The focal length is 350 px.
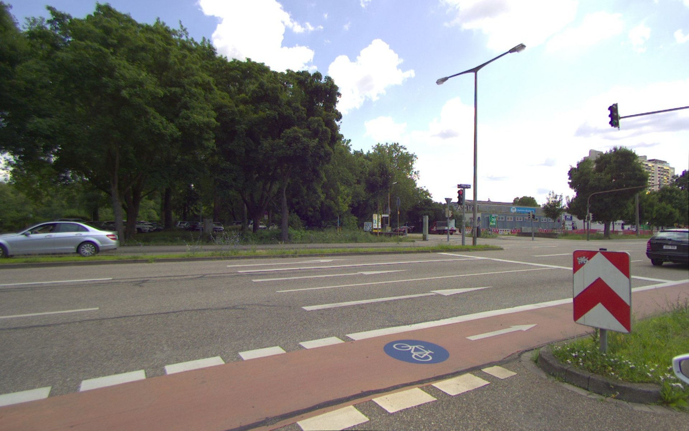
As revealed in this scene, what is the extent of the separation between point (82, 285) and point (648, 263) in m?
17.8

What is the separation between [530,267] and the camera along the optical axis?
445 inches

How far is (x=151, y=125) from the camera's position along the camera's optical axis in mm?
18176

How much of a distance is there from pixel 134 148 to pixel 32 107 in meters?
5.20

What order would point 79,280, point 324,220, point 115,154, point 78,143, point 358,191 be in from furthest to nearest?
1. point 358,191
2. point 324,220
3. point 115,154
4. point 78,143
5. point 79,280

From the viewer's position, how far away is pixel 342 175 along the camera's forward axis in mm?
62577

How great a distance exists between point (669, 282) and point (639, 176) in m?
46.6

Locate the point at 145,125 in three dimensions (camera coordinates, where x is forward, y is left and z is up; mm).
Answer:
(18186, 10359, 4600)

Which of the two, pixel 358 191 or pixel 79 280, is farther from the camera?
pixel 358 191

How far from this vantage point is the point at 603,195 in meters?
46.4

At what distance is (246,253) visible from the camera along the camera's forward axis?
12952 millimetres

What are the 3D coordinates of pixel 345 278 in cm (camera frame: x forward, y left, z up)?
(849, 4, -140)

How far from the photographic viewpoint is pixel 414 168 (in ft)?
236

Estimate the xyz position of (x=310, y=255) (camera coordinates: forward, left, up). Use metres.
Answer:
(13.75, 1.42, -1.39)

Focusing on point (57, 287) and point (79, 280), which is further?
point (79, 280)

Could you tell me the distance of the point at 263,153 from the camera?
74.4 feet

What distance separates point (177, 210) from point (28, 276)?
6935cm

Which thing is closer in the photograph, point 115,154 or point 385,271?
point 385,271

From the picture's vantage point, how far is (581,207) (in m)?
50.3

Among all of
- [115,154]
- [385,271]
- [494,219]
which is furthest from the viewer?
[494,219]

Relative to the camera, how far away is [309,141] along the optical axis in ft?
71.7

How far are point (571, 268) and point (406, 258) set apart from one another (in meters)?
9.29

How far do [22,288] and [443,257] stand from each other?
12.2 meters
